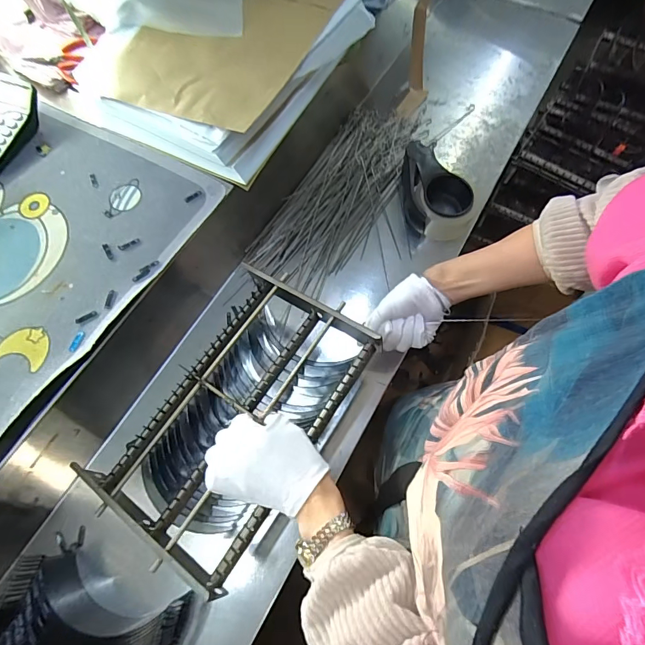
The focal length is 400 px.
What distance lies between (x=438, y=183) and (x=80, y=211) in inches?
20.48

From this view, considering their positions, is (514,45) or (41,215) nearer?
(41,215)

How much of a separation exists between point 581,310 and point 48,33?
2.697ft

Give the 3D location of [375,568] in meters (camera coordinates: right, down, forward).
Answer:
(0.042, 0.195, 0.317)

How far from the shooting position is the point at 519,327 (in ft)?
3.98

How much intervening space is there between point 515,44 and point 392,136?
2.869ft

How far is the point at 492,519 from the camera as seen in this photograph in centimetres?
16.6

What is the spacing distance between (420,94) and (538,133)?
237 mm

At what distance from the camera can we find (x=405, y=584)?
0.30 metres

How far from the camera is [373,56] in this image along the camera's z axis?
802 millimetres

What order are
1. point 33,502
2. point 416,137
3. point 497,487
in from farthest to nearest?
point 416,137 > point 33,502 > point 497,487

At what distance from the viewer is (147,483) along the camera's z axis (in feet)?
1.57

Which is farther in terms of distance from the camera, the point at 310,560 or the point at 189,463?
the point at 189,463

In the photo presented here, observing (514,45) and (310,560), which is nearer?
(310,560)

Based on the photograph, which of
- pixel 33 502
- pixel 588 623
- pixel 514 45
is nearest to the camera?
pixel 588 623

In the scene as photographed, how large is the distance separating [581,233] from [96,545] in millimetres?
668

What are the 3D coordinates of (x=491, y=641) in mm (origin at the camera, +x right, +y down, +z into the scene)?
(60, 114, 142)

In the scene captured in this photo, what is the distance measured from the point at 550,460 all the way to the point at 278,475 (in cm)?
26.7

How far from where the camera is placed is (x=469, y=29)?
1082 mm

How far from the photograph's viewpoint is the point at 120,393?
0.60m

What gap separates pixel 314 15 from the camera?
600 millimetres

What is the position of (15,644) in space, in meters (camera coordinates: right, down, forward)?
(-0.312, 0.328, 0.416)

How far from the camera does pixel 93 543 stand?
51.3cm
